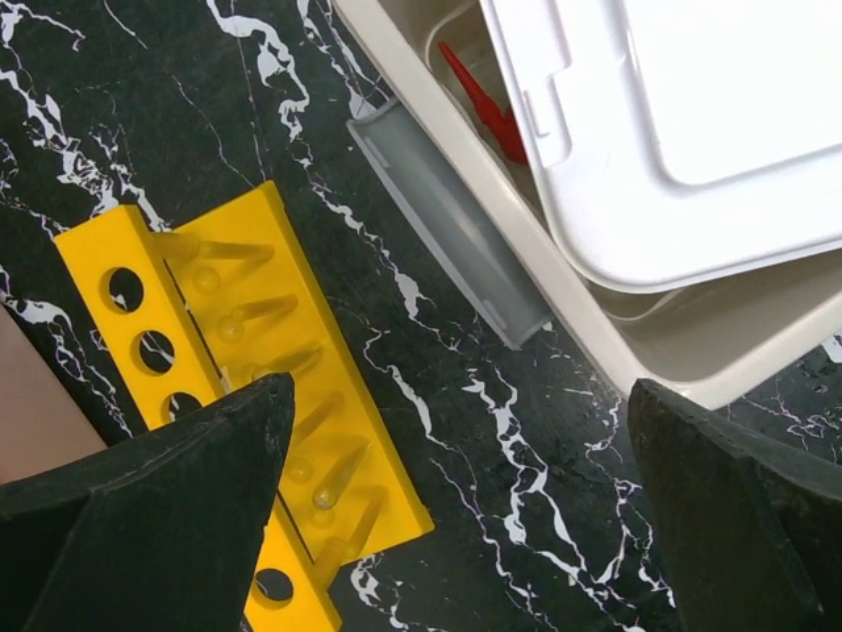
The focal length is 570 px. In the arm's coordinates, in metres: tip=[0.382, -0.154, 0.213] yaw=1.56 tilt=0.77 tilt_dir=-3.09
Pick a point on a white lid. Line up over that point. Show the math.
White lid: pixel (766, 132)
Spot straight below the gripper: (481, 317)
Gap right in the image ≈ 0.088 m
Gap up in the image ≈ 0.071 m
Image right, in the arm's axes = (cos(yaw), sin(yaw)) = (cos(1.56), sin(1.56)) = (0.011, 1.000)
Image up, in the arm's axes = (-sin(yaw), cos(yaw)) = (-1.000, 0.011)
Move = gap right * image right + gap up * image up = 0.088 * (0.011, 1.000) + 0.071 * (-1.000, 0.011) = (-0.070, 0.089) m
Goal = tip + move = (0.382, -0.154) + (-0.070, 0.089) = (0.312, -0.065) m
Length of the move = sqrt((-0.070)^2 + 0.089^2) = 0.113 m
Lined up before moving (within 0.02 m)? 0.113 >= 0.02, so no
